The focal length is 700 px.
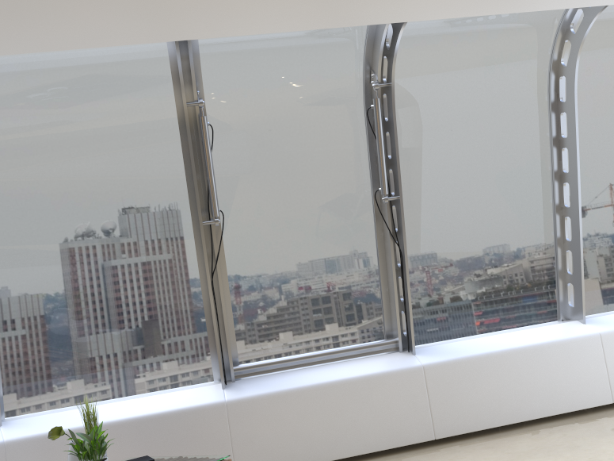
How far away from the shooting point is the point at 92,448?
395 centimetres

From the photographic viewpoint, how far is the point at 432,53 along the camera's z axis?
5.49 m

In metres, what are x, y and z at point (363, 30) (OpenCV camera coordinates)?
(0.42, -1.48, 5.19)

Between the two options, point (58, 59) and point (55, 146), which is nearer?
point (58, 59)

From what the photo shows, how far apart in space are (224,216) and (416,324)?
6.16 ft

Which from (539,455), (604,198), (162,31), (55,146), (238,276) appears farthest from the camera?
(604,198)

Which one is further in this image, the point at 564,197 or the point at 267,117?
the point at 564,197

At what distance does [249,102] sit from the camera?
542 centimetres

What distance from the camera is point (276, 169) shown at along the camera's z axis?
556 centimetres

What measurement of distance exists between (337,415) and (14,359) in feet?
8.16

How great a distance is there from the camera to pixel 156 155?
17.7 feet

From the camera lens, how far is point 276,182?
5580 millimetres

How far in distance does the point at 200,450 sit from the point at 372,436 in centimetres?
129

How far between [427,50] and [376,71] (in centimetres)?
50

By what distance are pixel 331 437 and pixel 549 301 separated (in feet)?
7.67

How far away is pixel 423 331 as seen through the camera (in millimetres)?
6004

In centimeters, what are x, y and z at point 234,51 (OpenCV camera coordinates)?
(-52, -130, 514)

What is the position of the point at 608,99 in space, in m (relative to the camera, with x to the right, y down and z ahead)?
(2.60, -1.13, 5.94)

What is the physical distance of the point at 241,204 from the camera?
5.56 m

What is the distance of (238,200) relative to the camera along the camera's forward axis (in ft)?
18.2

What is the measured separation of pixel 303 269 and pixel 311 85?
1471mm

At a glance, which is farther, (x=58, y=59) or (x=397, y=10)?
(x=58, y=59)

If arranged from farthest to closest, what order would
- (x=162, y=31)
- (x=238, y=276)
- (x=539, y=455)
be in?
1. (x=238, y=276)
2. (x=539, y=455)
3. (x=162, y=31)
